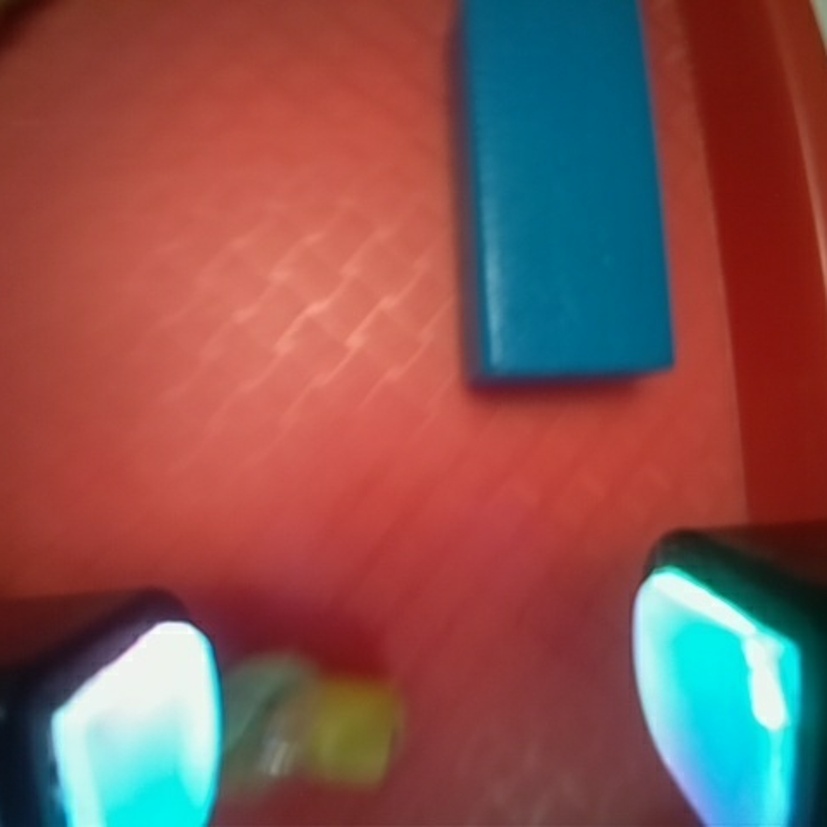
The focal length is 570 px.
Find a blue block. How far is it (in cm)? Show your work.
Location: (562, 181)
Opposite edges: (461, 193), (659, 182)
Size in pixels = √((659 - 461)² + (193 - 182)²) = 198 px
Physical size ≈ 3.2 cm
Depth = focal length × physical size / size in pixels = 570 × 3.2 / 198 = 9.2 cm
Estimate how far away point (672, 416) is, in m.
0.105
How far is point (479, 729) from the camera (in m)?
0.099
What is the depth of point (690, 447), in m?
0.105
